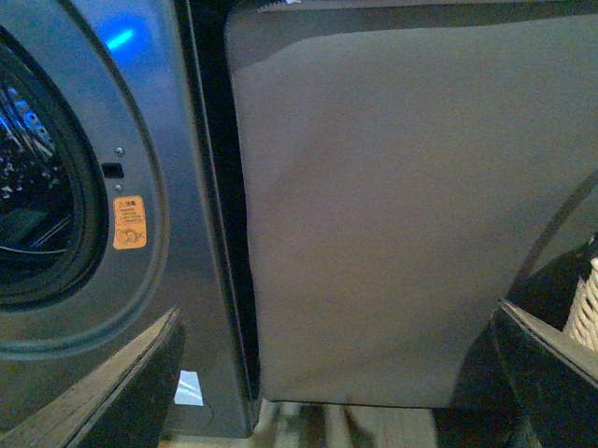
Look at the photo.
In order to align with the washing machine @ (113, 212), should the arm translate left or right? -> left
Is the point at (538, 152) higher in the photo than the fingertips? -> yes
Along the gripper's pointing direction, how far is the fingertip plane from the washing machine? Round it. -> approximately 26 cm
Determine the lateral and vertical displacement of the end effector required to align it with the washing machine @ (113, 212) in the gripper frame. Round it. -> 20 cm left, then 11 cm down
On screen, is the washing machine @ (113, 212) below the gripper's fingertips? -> no
